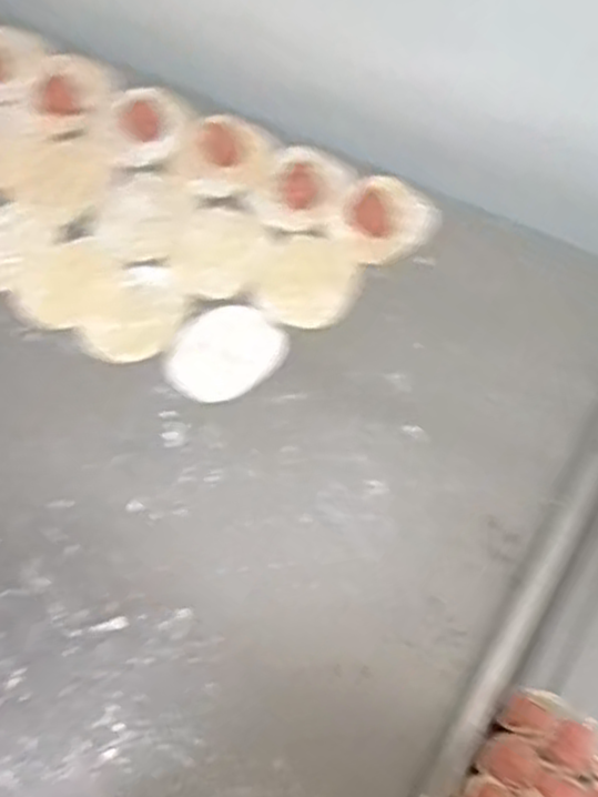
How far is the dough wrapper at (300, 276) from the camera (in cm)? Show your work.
Edges: (253, 281), (363, 280)
Real span ≈ 8.6 cm
Apparent span = √((363 − 253)² + (281 − 280)²) = 110 px
Focal length ≈ 860 px
Distance from the camera = focal length × real span / apparent span = 860 × 8.6 / 110 = 67.2 cm
